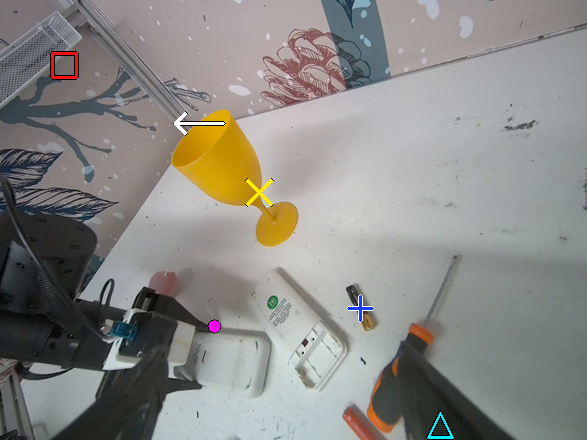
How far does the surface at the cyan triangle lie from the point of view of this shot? 72 mm
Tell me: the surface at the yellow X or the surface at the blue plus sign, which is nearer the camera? the surface at the blue plus sign
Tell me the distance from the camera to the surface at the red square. 566 mm
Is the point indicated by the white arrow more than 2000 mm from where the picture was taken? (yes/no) no
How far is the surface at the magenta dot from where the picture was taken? 337 mm
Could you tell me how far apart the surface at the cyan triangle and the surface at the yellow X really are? 274 mm
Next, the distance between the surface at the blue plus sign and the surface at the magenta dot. 203 mm
